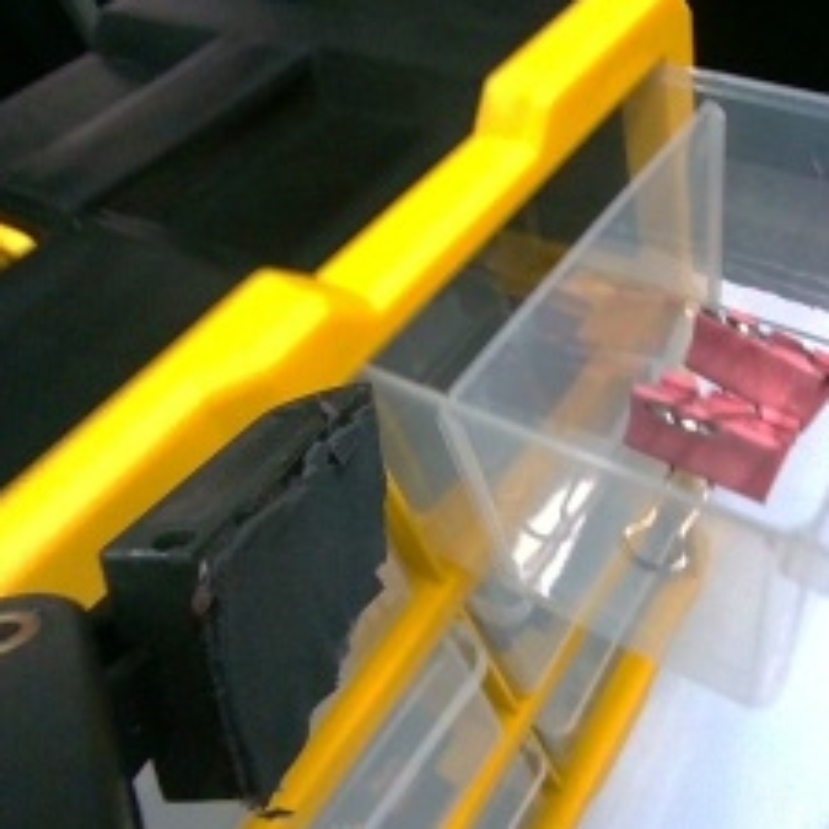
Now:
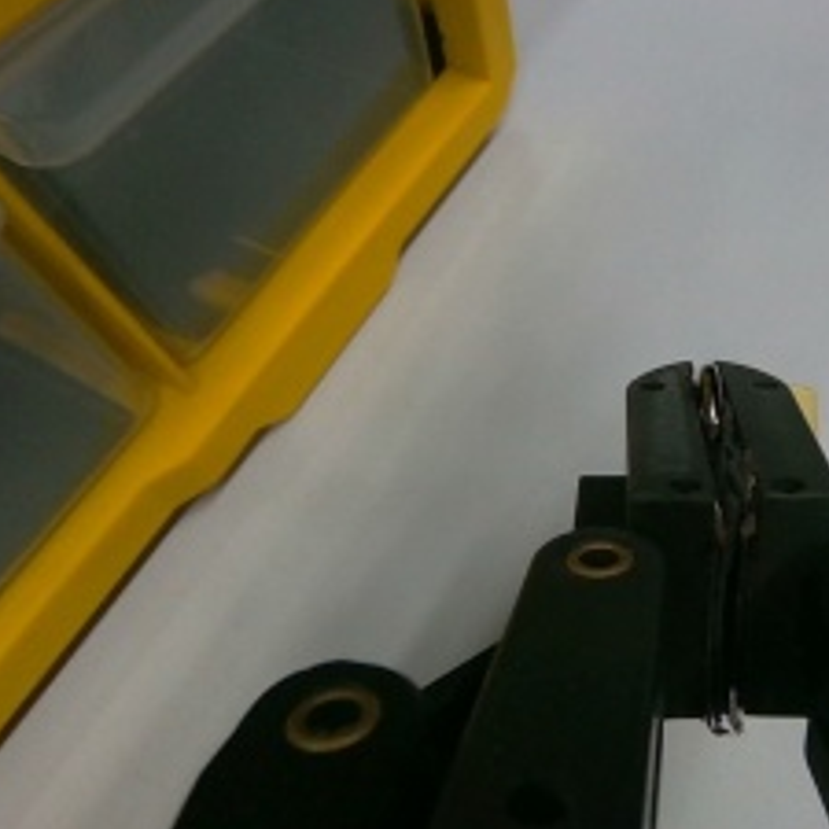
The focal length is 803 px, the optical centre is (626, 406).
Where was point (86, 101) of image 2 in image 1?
[572, 703]
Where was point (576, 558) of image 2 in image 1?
on the gripper
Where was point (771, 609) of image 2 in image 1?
out of view
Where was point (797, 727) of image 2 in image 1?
out of view
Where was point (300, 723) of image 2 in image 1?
on the gripper
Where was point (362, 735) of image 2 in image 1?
on the gripper
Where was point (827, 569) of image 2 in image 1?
on the gripper
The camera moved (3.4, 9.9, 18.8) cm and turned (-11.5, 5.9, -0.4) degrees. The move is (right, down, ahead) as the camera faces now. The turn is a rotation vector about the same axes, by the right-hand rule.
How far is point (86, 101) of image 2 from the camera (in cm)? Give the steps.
Match in image 1: (572, 703)
Lens distortion: small
With the camera's turn undone = (572, 703) rotated by (11.5, -5.9, 0.4) degrees = (491, 532)
Parallax in y = 532 - 101 = 431 px
Pixels from centre = 532 - 406 = 126 px
Depth = (focal length * move down - pixels from centre * move ahead) / parallax = (803 * 9.9 - 126 * 18.8) / 431 = (7949.7 - 2368.8) / 431 = 5580.9 / 431 = 12.9 cm
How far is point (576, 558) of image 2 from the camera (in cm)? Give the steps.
Match in image 1: it moves with the camera, so can't triangulate
Estimated depth ≈ 7.5 cm
